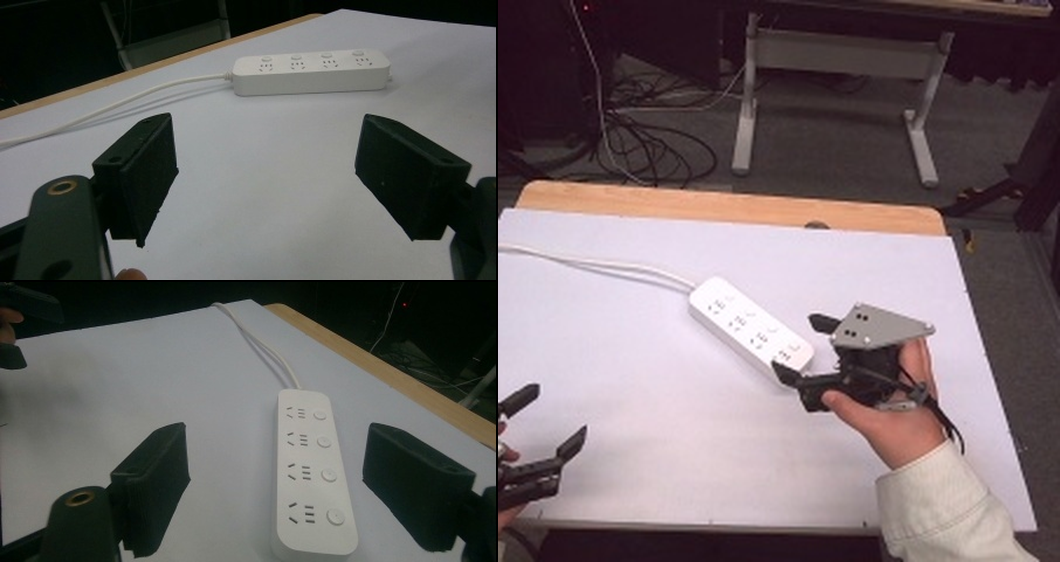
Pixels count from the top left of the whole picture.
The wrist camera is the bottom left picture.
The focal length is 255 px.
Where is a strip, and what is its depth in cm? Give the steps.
Pixel: (312, 471)
Edge pixels: (277, 472), (344, 472)
Span in the image = 344 − 277 = 67 px
Physical span ≈ 6.6 cm
Distance from the camera = focal length × physical span ÷ span in the image = 255 × 6.6 ÷ 67 = 25.1 cm
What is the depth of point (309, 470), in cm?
24.5
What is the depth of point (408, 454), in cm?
7.7
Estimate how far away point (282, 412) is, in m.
0.30
